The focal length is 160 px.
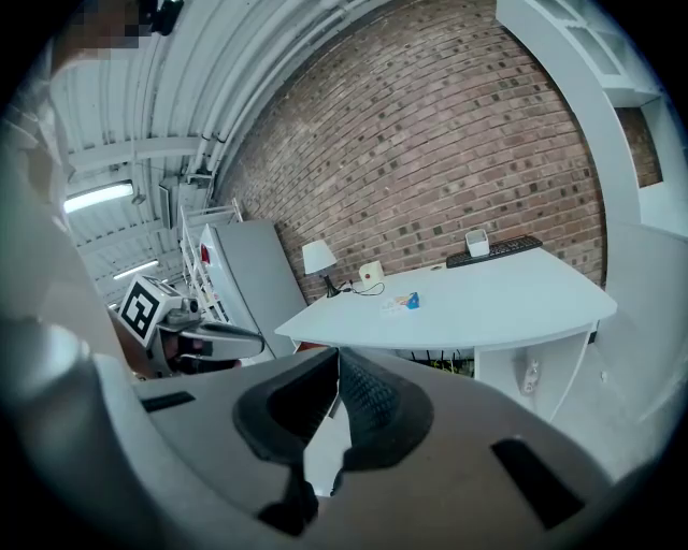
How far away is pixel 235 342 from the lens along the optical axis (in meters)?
0.17

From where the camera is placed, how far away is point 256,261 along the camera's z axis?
1163 millimetres

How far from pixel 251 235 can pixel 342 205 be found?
0.75 meters

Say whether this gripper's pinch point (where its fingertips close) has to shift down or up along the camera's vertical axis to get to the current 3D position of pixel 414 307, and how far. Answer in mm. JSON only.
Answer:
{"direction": "down", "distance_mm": 69}

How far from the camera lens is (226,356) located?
0.546ft

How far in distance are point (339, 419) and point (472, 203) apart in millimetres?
1183

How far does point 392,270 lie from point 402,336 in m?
0.63

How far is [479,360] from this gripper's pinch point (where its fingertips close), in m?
0.47

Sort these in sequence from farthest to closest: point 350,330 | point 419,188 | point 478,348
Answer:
point 419,188
point 350,330
point 478,348

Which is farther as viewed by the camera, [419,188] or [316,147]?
[316,147]

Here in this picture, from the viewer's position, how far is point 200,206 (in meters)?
2.02

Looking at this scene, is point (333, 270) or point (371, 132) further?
point (333, 270)

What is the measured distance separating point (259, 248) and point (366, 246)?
83.2 centimetres

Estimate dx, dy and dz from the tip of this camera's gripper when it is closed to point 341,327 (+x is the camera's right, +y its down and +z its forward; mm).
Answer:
(3, 160, 477)

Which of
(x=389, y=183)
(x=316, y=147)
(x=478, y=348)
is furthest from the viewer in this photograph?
(x=316, y=147)

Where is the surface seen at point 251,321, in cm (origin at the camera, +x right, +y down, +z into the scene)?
(-64.2, 36.5, 102.4)

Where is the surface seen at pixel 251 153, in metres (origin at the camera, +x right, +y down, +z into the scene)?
(-0.931, -1.192, 1.311)

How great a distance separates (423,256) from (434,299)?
0.42 meters

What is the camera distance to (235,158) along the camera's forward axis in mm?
1476

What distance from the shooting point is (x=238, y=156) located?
1.44 metres

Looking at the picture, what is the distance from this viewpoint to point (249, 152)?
51.80 inches

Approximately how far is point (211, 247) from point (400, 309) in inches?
48.62

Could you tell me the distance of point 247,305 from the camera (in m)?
1.03

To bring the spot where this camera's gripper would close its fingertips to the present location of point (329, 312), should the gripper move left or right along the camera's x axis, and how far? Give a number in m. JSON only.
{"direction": "left", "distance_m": 0.057}

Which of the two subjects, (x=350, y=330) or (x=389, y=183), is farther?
(x=389, y=183)

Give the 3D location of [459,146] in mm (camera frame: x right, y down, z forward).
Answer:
(558, -588, 559)

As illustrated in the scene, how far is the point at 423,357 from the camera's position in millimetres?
948
